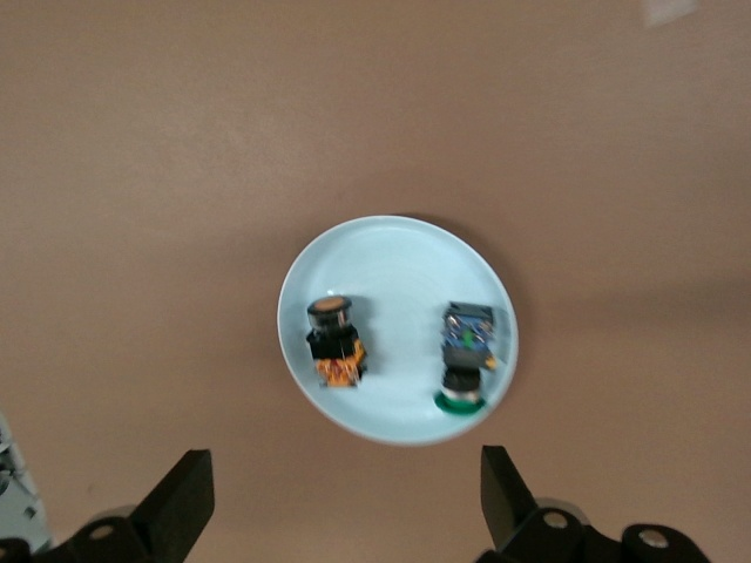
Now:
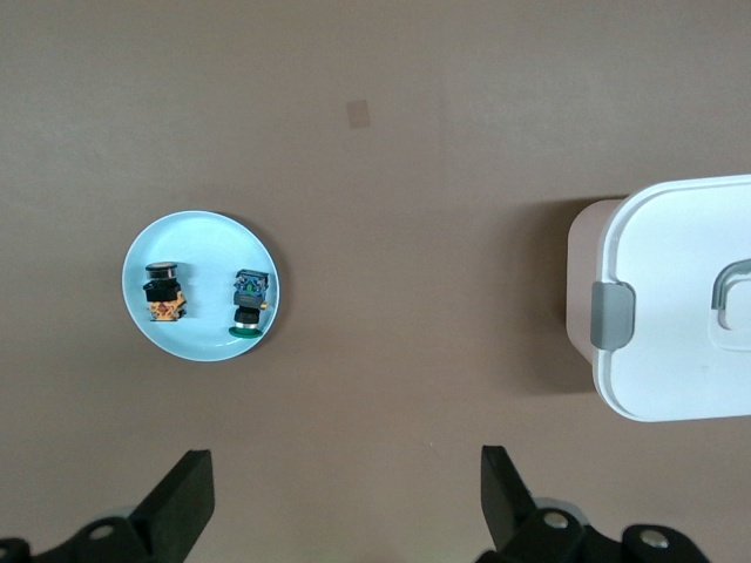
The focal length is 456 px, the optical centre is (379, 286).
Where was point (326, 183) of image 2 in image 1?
[600, 142]
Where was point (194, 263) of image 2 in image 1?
[375, 295]
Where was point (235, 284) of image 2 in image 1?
[443, 330]
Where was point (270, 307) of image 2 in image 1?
[499, 363]
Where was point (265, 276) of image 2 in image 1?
[490, 312]
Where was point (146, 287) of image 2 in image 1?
[310, 339]
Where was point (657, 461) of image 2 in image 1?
out of view
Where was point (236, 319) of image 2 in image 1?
[446, 384]
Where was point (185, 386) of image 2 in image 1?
[372, 469]
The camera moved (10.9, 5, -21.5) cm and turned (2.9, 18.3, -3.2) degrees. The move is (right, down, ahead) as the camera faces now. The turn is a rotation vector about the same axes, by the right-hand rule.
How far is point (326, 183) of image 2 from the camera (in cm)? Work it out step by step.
In image 1: (600, 142)
Lens distortion: small
Corrected for the turn = (600, 142) rotated by (-2.9, -18.3, 3.2) degrees = (444, 187)
Disparity in x = 444 - 326 = 118 px
Pixels from centre = 444 - 379 = 65 px
Depth = (focal length * move right - pixels from centre * move ahead) / disparity = (456 * 10.9 - 65 * (-21.5)) / 118 = (4970.4 - (-1397.5)) / 118 = 6367.9 / 118 = 54.0 cm
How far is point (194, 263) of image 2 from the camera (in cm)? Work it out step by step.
In image 1: (375, 295)
Lens distortion: small
Corrected for the turn = (375, 295) rotated by (-2.9, -18.3, 3.2) degrees = (222, 315)
Disparity in y = 315 - 263 = 52 px
Pixels from centre = 315 - 286 = 29 px
Depth = (focal length * move down - pixels from centre * move ahead) / disparity = (456 * 5 - 29 * (-21.5)) / 52 = (2280 - (-623.5)) / 52 = 2903.5 / 52 = 55.8 cm
